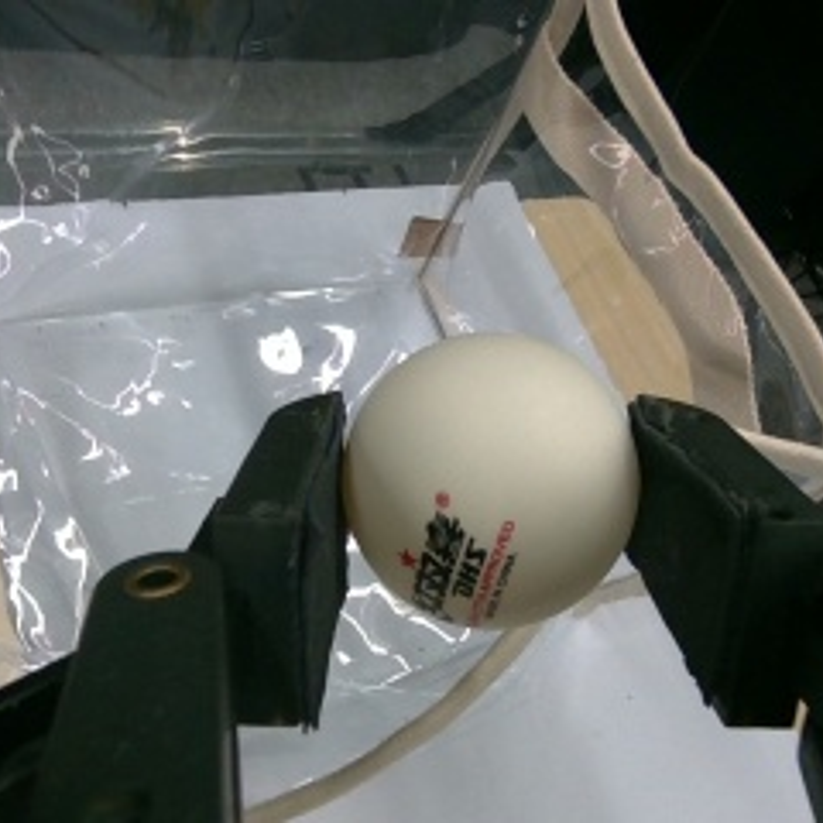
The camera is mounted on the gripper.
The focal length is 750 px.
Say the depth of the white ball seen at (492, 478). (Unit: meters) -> 0.073 m
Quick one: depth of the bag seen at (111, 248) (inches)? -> 14.5 in
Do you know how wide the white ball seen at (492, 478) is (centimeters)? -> 3.3 cm
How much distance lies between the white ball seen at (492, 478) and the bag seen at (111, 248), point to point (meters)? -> 0.347 m
